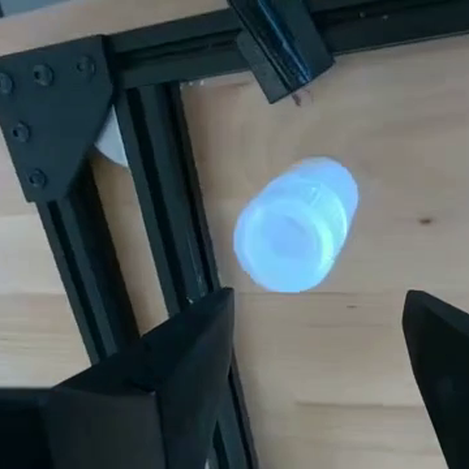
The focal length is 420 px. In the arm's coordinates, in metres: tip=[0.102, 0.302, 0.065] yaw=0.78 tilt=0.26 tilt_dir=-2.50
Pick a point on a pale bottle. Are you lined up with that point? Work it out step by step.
Pale bottle: at (296, 240)
Spot straight below the gripper: (353, 227)
Gap right in the picture ≈ -0.012 m
Gap up in the picture ≈ 0.012 m (measured parallel to the ground, though from here the point appears below the landing spot)
Picture right, in the arm's axes = (cos(yaw), sin(yaw)) = (cos(0.78), sin(0.78)) = (0.711, 0.703)
Picture up, in the arm's axes = (-sin(yaw), cos(yaw)) = (-0.703, 0.711)
Move = gap right × picture right + gap up × picture up = -0.012 × (0.711, 0.703) + 0.012 × (-0.703, 0.711) = (-0.017, 0.000) m
New position = tip + move = (0.102, 0.302) + (-0.017, 0.000) = (0.085, 0.302) m
Distance to move = √((-0.017)² + 0.000²) = 0.017 m
Lined up (within 0.02 m)? 0.017 < 0.02, so yes
